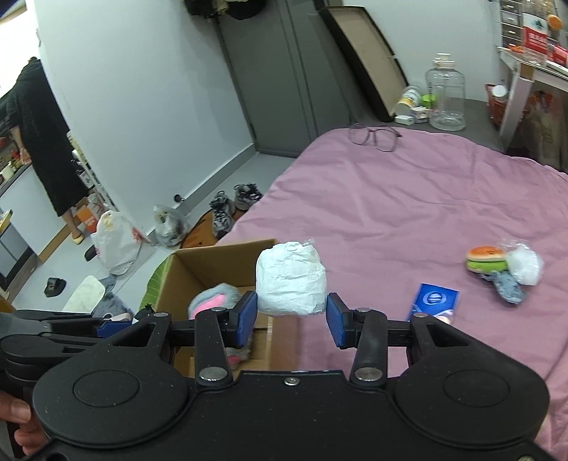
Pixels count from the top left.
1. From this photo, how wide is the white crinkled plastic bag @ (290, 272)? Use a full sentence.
A gripper closing on the white crinkled plastic bag @ (290, 272) needs an opening of about 0.037 metres.
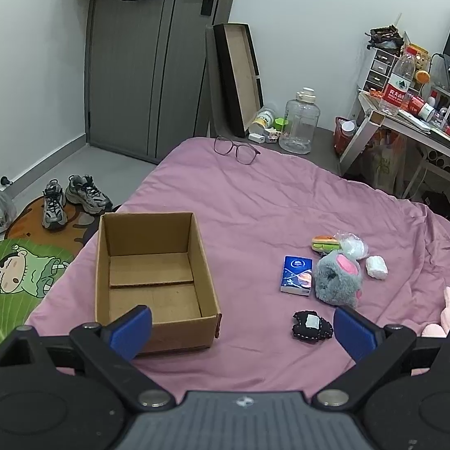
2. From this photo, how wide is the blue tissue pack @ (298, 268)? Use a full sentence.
A gripper closing on the blue tissue pack @ (298, 268) needs an opening of about 0.053 metres.
